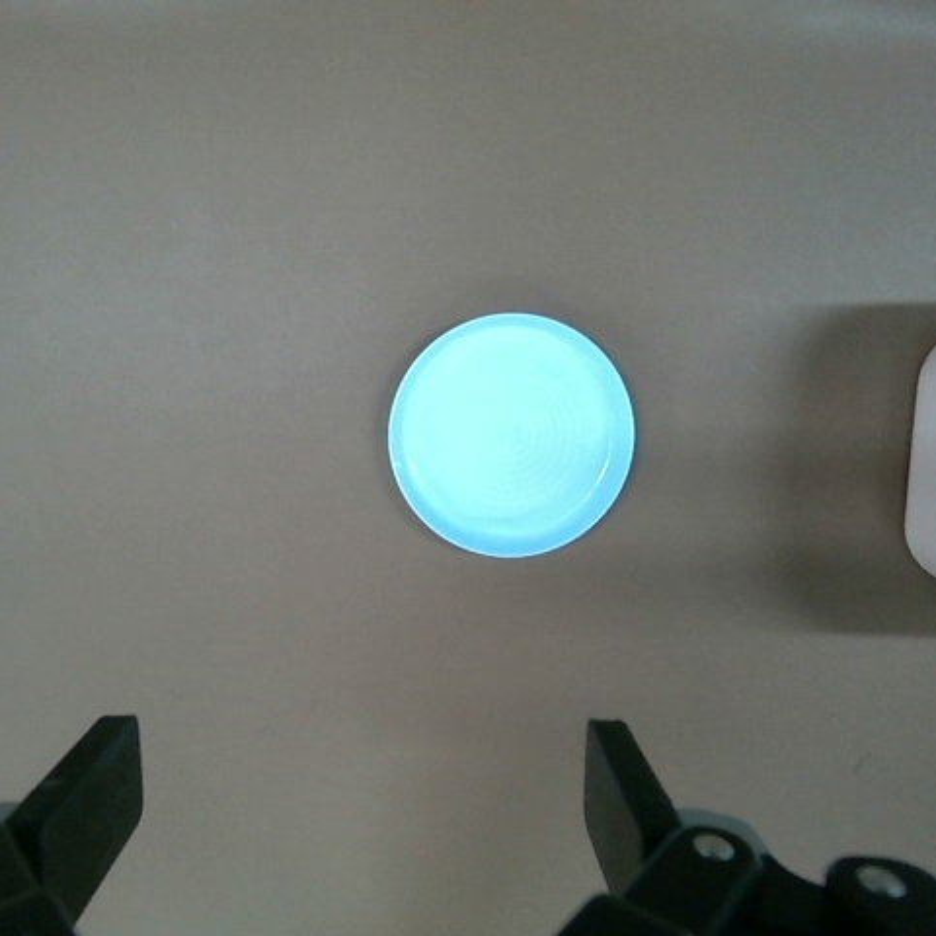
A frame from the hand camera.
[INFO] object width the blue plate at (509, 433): 18.5 centimeters
